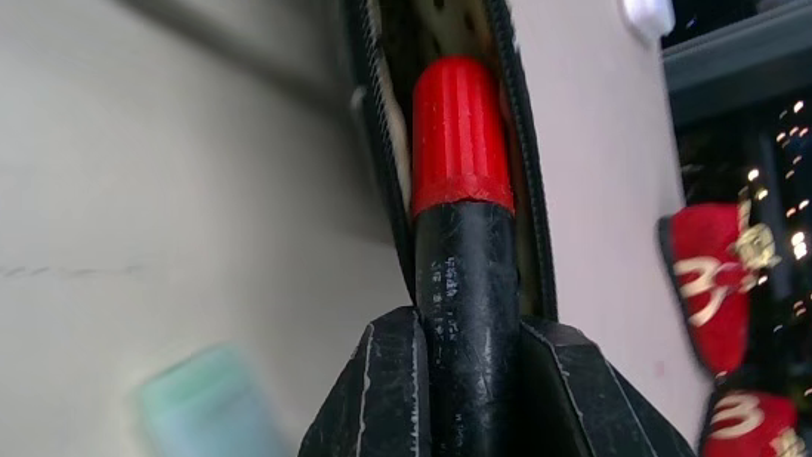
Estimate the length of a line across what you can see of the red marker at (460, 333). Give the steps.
Real size ≈ 1.4 cm
Opposite edges: (425, 335), (519, 330)
Size in pixels = sqrt((519 - 425)^2 + (335 - 330)^2) = 94 px
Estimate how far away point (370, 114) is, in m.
0.109
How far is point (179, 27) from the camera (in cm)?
15.1
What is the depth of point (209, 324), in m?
0.139
